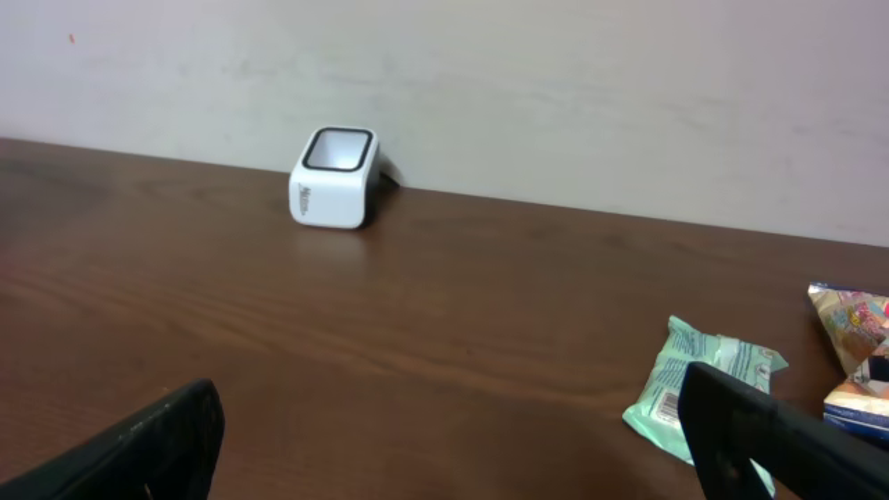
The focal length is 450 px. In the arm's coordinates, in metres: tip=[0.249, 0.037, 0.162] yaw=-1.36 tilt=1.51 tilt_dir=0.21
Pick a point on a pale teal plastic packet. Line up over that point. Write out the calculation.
Pale teal plastic packet: at (745, 360)
Spot straight below the gripper: below the image
Offset right in the image: about 0.205 m
Offset up in the image: about 0.159 m
Image right, in the arm's axes = (cos(yaw), sin(yaw)) = (cos(-1.36), sin(-1.36)) = (0.209, -0.978)
Image up, in the arm's axes = (-sin(yaw), cos(yaw)) = (0.978, 0.209)
Move = offset right * image right + offset up * image up = 0.205 * (0.209, -0.978) + 0.159 * (0.978, 0.209) = (0.198, -0.167) m
Target = tip + move = (0.249, 0.037) + (0.198, -0.167) = (0.447, -0.130) m
Length of the move = sqrt(0.198^2 + (-0.167)^2) = 0.259 m
Lined up before moving (within 0.02 m)? 0.259 >= 0.02, so no
